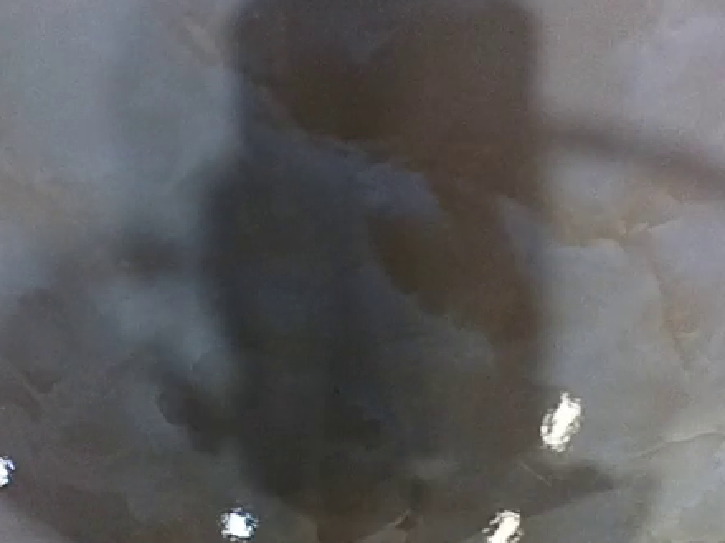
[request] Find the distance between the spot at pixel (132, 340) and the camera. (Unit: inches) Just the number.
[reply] 3.1
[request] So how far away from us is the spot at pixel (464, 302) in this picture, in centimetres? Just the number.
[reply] 7.7
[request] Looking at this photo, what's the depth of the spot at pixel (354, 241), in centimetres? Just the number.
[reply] 7.3
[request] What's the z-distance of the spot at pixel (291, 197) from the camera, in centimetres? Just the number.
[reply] 7.0
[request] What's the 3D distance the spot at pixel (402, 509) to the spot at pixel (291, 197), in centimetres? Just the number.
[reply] 6.0
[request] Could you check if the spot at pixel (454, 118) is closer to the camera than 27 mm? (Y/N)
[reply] N.
